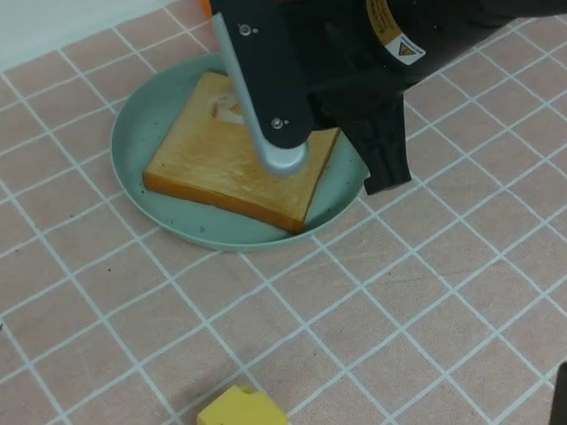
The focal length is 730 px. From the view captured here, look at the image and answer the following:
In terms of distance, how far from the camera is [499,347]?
0.462m

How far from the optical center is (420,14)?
0.960 feet

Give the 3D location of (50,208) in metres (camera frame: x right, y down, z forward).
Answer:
(-0.162, -0.003, 0.521)

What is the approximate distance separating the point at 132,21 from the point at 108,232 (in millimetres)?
231

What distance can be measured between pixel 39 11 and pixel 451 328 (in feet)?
1.314

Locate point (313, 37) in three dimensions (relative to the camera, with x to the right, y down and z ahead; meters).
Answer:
(0.014, -0.080, 0.334)

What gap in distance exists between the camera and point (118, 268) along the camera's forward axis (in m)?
0.491

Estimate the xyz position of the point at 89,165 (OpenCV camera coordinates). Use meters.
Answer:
(-0.143, -0.034, 0.547)

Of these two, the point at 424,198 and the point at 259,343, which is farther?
the point at 424,198

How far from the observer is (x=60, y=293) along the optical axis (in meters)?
0.477

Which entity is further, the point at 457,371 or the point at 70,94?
the point at 70,94

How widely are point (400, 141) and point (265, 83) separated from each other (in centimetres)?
9.4

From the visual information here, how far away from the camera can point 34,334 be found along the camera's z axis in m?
0.459

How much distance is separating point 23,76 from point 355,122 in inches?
13.64

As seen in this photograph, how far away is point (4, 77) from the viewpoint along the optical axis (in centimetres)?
60.2

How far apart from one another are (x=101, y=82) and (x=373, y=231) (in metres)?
0.257

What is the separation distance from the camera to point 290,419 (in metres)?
0.428

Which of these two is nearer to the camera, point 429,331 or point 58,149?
point 429,331

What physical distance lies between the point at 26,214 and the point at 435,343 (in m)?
0.293

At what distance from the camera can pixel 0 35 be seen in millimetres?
586

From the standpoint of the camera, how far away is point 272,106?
32.3cm
